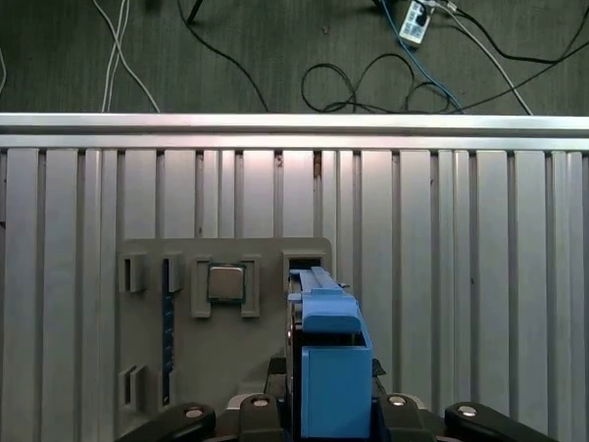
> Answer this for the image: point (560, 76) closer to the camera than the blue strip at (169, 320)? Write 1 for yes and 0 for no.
0
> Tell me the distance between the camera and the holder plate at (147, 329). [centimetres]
38.2 cm
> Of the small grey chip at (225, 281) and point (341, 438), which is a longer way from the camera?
the small grey chip at (225, 281)
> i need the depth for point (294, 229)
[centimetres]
39.4 cm
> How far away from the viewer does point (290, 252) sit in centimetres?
35.7 cm
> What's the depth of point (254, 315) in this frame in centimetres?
37.3 cm
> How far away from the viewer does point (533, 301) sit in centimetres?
39.3 cm
